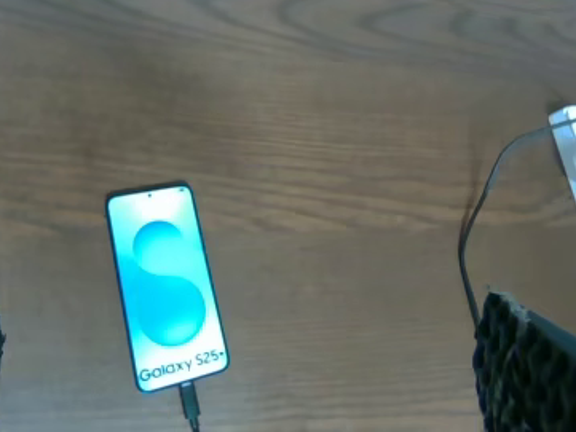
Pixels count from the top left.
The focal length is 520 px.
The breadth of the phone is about 73 mm.
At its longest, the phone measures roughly 160 mm.
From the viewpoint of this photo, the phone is 423 mm away.
